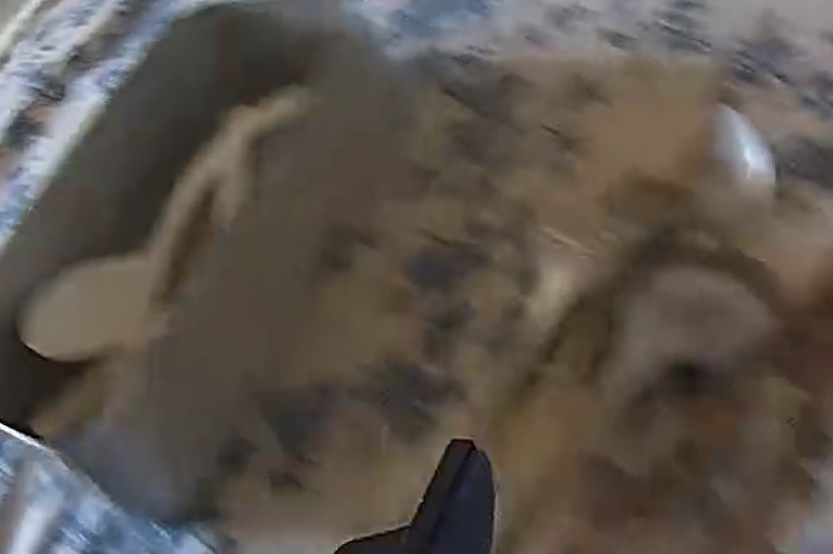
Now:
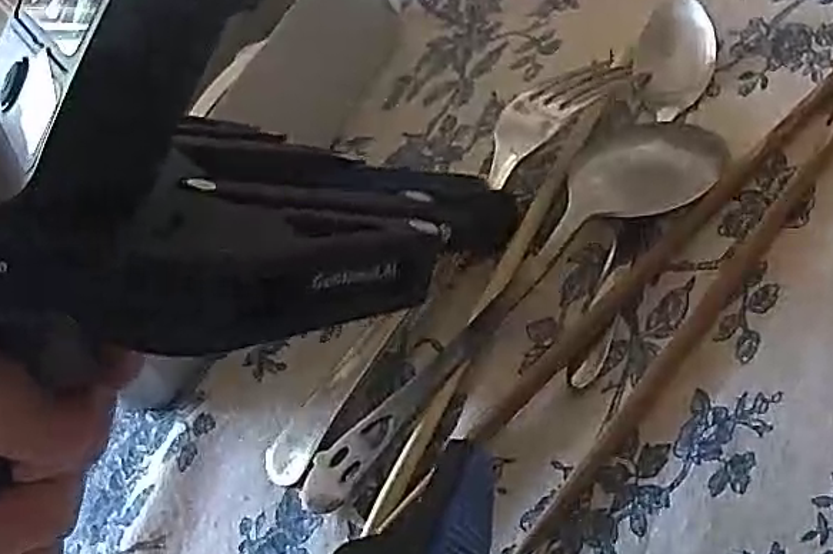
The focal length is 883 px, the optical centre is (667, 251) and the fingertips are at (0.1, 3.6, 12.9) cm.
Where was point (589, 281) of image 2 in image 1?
[647, 423]
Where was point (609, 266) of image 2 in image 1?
[668, 407]
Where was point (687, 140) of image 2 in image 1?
[742, 275]
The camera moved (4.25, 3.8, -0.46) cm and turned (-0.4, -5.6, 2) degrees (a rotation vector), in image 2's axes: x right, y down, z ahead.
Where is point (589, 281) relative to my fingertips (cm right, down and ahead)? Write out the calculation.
Same point in image 1: (647, 423)
Lens distortion: small
Corrected for the turn = (647, 423) rotated by (0.4, 5.6, -2) degrees = (739, 416)
Parallax in x = 739 - 589 = 150 px
Pixels from centre = 739 - 667 = 72 px
Depth = (focal length · move right - pixels from centre · move ahead) / parallax = (883 · 4.25 - 72 · (-0.46)) / 150 = (3752.75 - (-33.12)) / 150 = 3785.87 / 150 = 25.2 cm
Right of the camera = (x - centre x) · depth / focal length = (589 - 667) · 25.2 / 883 = -2.2 cm
Down from the camera = (y - centre y) · depth / focal length = (281 - 251) · 25.2 / 883 = 0.9 cm
Offset = (right, down, depth) - fingertips = (-2.2, 0.9, 25.2) - (0.1, 3.6, 12.9) = (-2.3, -2.7, 12.3) cm
Between the fingers? no
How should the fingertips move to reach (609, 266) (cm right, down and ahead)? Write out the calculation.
Same point in image 1: (668, 407)
Lens distortion: small
Corrected for the turn = (668, 407) rotated by (0.4, 5.6, -2) degrees = (760, 400)
Parallax in x = 760 - 609 = 151 px
Pixels from centre = 760 - 667 = 93 px
Depth = (focal length · move right - pixels from centre · move ahead) / parallax = (883 · 4.25 - 93 · (-0.46)) / 151 = (3752.75 - (-42.78)) / 151 = 3795.53 / 151 = 25.1 cm
Right of the camera = (x - centre x) · depth / focal length = (609 - 667) · 25.1 / 883 = -1.6 cm
Down from the camera = (y - centre y) · depth / focal length = (266 - 251) · 25.1 / 883 = 0.4 cm
Offset = (right, down, depth) - fingertips = (-1.6, 0.4, 25.1) - (0.1, 3.6, 12.9) = (-1.7, -3.2, 12.2) cm
Between the fingers? no
